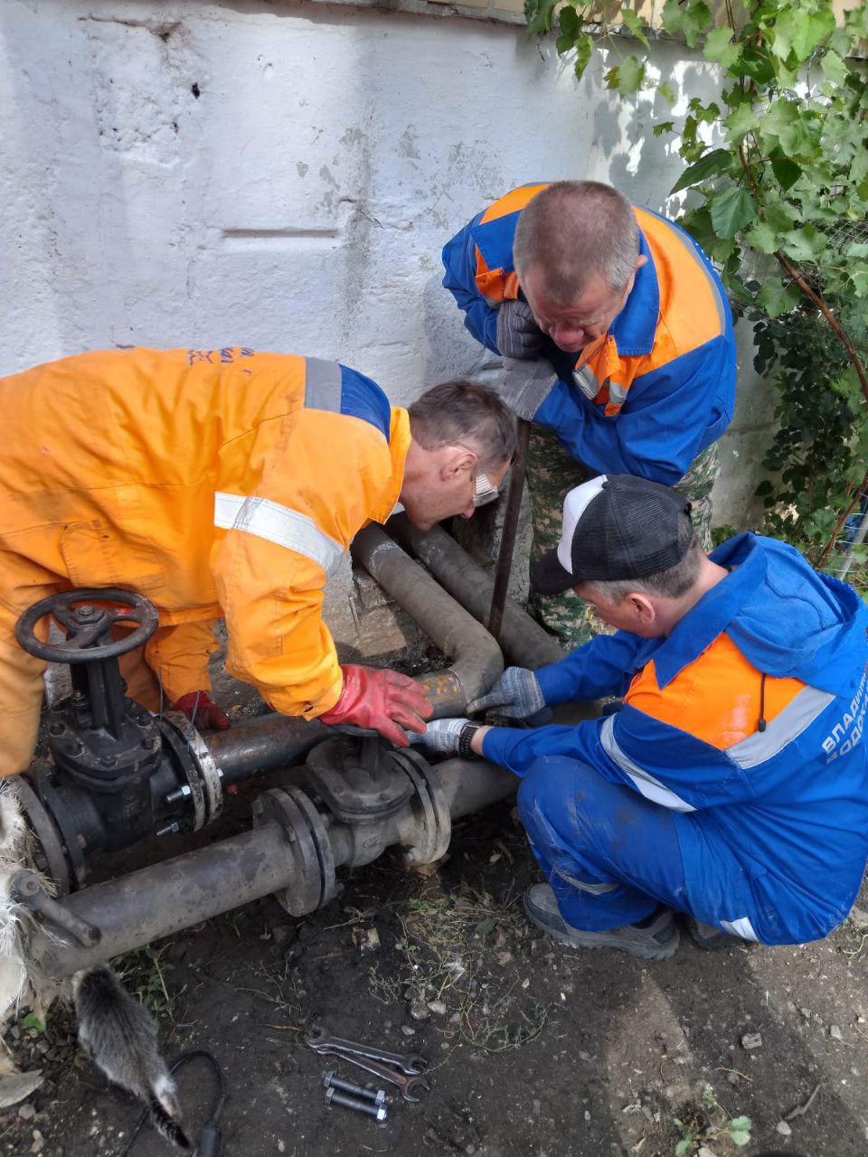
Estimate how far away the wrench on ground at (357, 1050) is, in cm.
213.1
